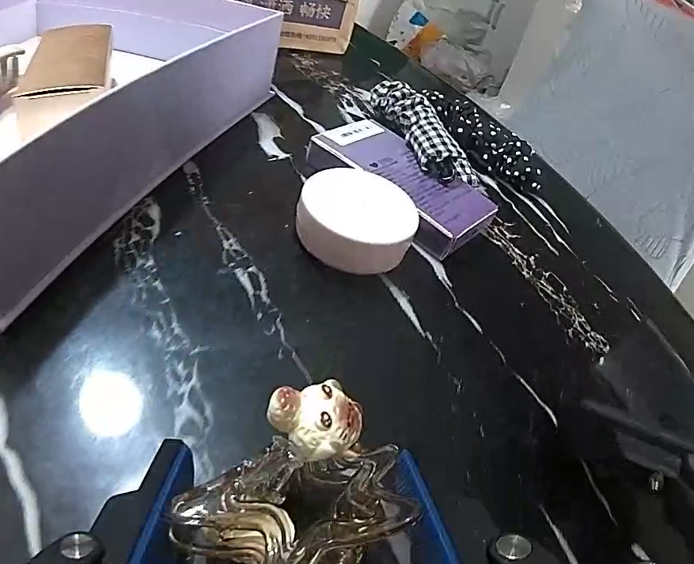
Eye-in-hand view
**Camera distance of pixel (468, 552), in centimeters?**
7.6 centimeters

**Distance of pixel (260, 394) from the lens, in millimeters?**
151 millimeters

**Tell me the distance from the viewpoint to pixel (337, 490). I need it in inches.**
4.0 inches

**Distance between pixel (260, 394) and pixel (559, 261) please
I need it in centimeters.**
18.5 centimeters

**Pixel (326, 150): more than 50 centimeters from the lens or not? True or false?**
false

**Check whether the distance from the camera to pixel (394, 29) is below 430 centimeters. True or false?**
true

